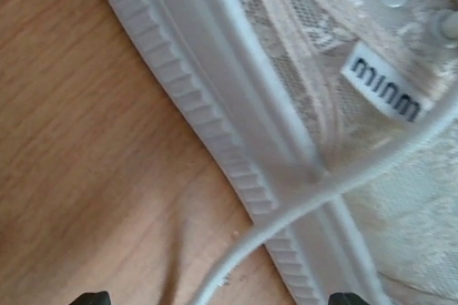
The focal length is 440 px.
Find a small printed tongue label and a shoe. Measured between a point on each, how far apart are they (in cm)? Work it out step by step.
Small printed tongue label: at (390, 92), depth ≈ 9.7 cm
Shoe: at (341, 42), depth ≈ 9.7 cm
Offset in the image plane ≈ 1.6 cm
Depth offset = 9.7 - 9.7 = 0.0 cm
Straight-line distance = sqrt(offset in the image plane^2 + depth offset^2) = sqrt(1.6^2 + 0.0^2) = 1.6 cm
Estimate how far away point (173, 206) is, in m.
0.137
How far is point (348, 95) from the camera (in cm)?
9.9
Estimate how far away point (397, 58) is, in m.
0.096
